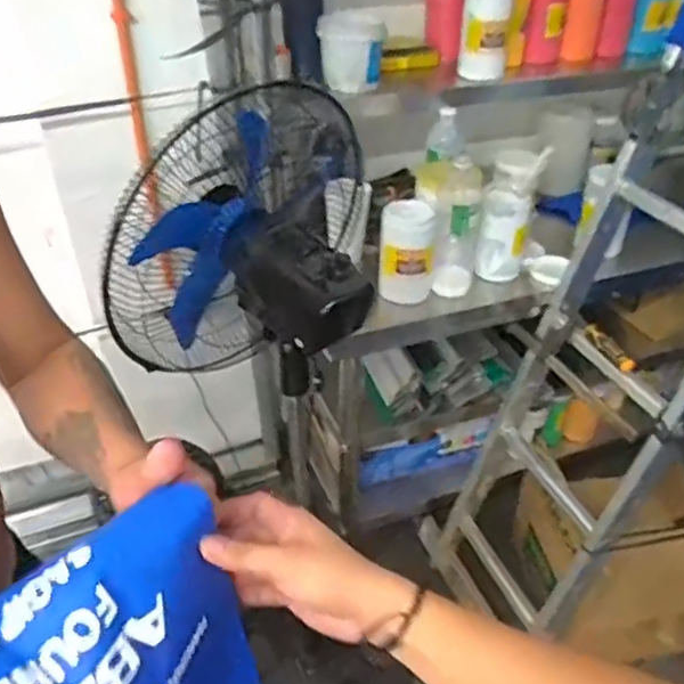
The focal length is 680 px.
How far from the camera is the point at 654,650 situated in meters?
1.50

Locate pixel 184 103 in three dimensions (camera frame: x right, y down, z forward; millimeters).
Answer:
(-296, -447, 1301)

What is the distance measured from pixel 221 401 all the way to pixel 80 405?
1311 millimetres

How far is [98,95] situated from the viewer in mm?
1313

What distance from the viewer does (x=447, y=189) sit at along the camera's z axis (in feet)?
3.85

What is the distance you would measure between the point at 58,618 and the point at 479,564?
4.506 ft

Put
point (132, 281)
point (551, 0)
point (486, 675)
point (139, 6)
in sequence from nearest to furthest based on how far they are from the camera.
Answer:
point (486, 675) < point (132, 281) < point (139, 6) < point (551, 0)

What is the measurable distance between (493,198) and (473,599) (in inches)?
37.39

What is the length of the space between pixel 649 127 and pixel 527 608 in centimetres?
97.2

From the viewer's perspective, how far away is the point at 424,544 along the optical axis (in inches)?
69.25

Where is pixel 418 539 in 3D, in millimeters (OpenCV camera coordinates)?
(199, 511, 1751)

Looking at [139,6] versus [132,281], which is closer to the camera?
[132,281]

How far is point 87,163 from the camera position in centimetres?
136.5

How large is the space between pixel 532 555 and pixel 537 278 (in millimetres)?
702

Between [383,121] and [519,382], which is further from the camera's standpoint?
[383,121]

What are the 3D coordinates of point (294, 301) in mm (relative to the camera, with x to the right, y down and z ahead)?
(-62, -53, 903)

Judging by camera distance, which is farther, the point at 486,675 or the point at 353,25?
the point at 353,25

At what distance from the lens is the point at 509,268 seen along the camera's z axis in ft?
4.28

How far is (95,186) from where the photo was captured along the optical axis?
140.0 cm

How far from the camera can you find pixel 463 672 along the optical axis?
405 mm

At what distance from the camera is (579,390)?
131.6 cm

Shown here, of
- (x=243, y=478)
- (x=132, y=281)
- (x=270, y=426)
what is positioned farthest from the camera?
(x=270, y=426)

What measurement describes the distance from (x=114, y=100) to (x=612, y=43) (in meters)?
1.09
